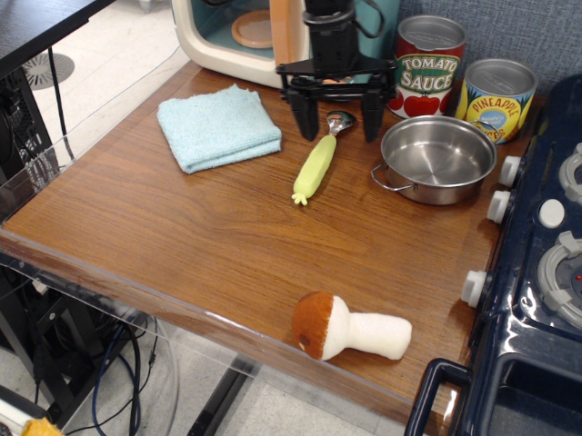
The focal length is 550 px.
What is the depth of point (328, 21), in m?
0.414
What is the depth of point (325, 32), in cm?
42.8
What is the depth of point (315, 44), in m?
0.437
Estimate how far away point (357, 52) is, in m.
0.470
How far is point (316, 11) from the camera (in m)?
0.420
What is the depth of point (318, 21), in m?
0.417
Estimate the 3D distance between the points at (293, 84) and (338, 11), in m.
0.080
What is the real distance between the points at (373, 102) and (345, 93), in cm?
2.7
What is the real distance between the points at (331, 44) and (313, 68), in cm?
3.3
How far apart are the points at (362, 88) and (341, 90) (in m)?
0.018
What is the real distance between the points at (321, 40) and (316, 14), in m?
0.020
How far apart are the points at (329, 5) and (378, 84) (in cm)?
7.4
